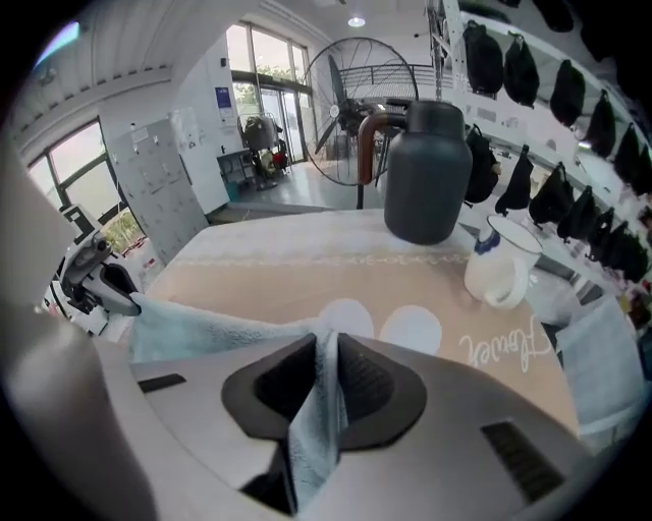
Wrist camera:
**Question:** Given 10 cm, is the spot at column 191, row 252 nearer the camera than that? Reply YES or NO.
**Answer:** NO

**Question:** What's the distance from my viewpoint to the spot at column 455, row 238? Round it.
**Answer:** 26 cm

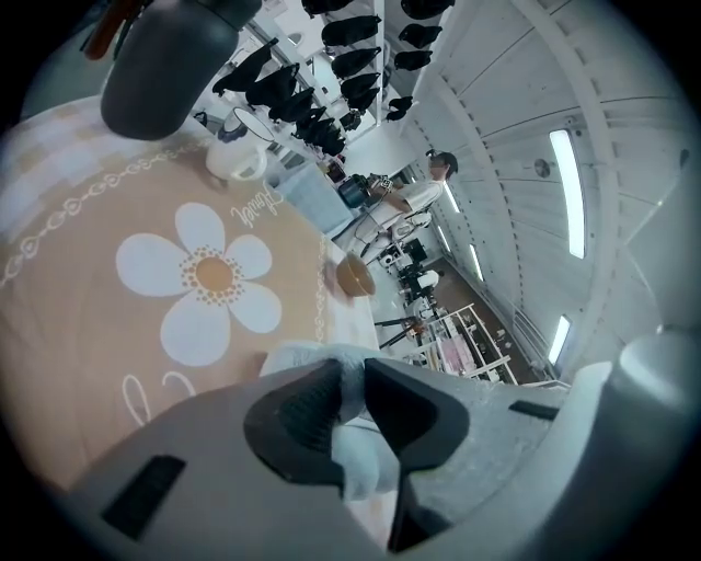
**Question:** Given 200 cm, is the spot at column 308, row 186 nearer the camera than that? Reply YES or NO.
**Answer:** YES

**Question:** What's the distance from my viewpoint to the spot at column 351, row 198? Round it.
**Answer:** 148 cm

